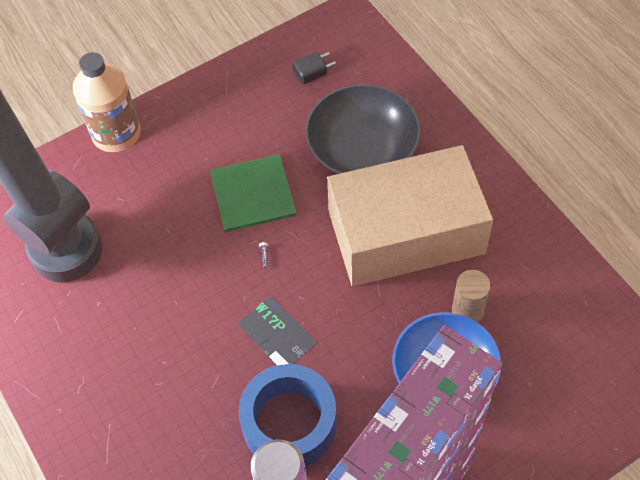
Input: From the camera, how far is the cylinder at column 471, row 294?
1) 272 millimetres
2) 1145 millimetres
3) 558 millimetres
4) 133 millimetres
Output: 2
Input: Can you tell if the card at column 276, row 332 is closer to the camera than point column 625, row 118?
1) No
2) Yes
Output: 2
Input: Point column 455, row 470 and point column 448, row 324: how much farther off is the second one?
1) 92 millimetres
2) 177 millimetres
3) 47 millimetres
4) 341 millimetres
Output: 2
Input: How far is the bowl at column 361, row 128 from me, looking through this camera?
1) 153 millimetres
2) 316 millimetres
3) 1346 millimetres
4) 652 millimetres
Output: 3
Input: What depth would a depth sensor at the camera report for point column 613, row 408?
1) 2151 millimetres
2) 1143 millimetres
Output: 2
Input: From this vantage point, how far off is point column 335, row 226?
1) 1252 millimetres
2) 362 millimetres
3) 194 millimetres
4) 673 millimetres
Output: 1
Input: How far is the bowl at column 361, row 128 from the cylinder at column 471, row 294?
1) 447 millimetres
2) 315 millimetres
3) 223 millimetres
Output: 2
